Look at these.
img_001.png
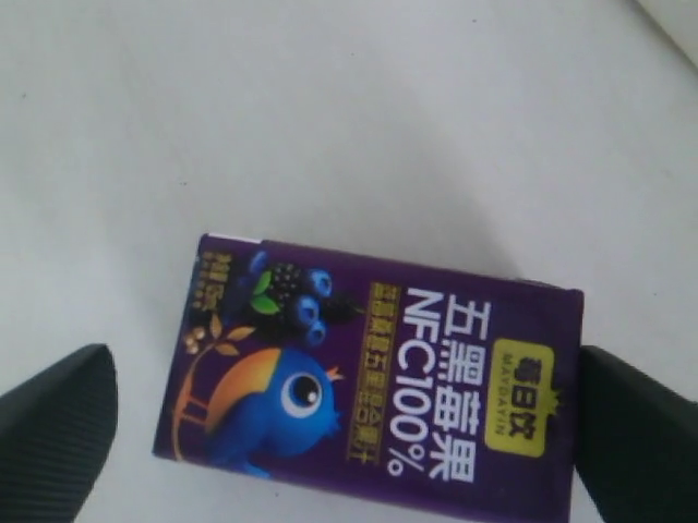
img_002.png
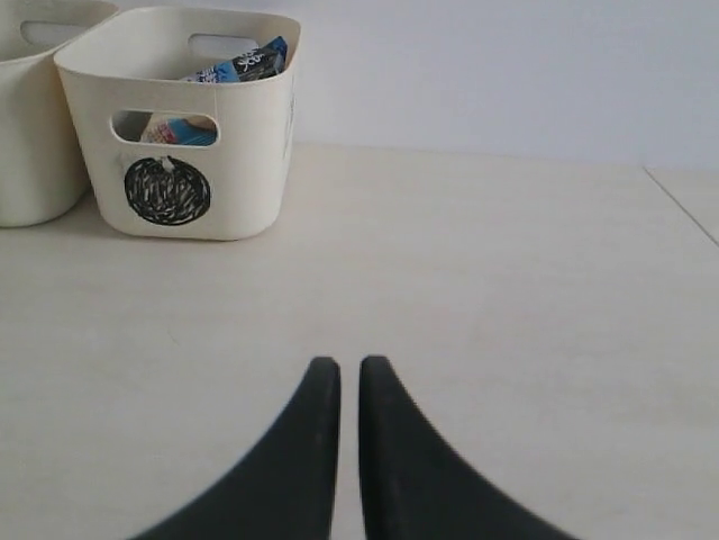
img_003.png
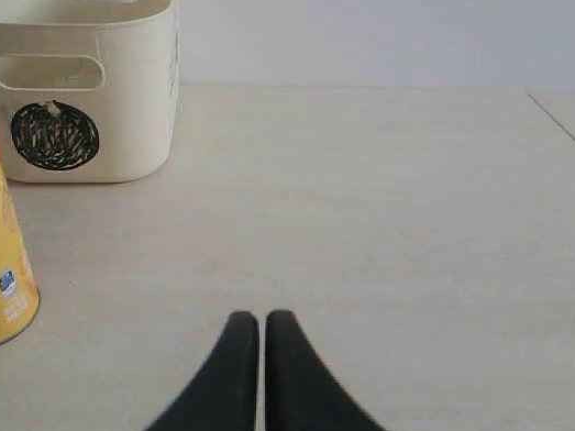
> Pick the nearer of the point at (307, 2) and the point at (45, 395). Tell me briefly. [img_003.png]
The point at (45, 395), I think.
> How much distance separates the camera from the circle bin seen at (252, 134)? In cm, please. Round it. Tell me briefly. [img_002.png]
I'd say 43 centimetres.
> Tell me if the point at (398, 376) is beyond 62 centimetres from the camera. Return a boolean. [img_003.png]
false
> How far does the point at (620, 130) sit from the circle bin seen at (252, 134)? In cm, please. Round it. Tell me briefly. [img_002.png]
It comes to 46 centimetres.
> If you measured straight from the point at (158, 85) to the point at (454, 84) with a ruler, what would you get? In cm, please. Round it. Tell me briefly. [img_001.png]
approx 9 centimetres
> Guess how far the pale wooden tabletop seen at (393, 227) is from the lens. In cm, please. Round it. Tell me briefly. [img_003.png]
It's 45 centimetres away.
